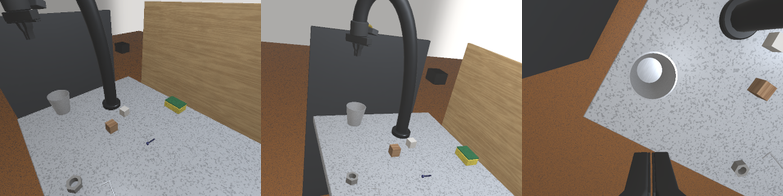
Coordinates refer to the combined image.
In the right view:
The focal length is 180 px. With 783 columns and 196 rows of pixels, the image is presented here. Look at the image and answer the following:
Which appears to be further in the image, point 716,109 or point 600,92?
point 716,109

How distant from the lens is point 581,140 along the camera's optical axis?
1240 mm

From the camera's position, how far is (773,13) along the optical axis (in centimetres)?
25.9

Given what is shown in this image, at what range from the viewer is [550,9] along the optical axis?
40.7cm

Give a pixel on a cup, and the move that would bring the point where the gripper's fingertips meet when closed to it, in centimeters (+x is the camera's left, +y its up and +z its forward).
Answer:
(652, 76), offset (-0.1, 9.1, 31.2)

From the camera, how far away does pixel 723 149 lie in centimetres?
49.5

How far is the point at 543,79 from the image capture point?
1.103 metres

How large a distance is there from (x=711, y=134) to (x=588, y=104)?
2.962 feet

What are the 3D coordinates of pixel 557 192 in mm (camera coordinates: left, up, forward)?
(712, -712, 1343)

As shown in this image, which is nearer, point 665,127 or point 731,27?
point 731,27

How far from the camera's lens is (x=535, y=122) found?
1.175 metres

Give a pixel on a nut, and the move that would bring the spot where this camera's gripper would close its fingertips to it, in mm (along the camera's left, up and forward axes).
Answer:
[741,170], offset (-254, -166, 409)

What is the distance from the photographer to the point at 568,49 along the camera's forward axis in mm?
662

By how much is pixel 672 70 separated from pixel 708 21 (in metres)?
0.153

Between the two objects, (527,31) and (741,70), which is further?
(741,70)

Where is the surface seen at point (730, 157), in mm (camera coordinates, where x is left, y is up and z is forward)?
(-219, -167, 505)

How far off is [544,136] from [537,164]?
230 mm

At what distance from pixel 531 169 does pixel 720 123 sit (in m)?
1.376

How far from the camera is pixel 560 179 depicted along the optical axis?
1.312m

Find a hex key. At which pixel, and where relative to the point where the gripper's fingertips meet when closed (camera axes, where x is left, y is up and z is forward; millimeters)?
(773,158), offset (-350, -131, 412)

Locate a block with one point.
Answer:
(762, 89)
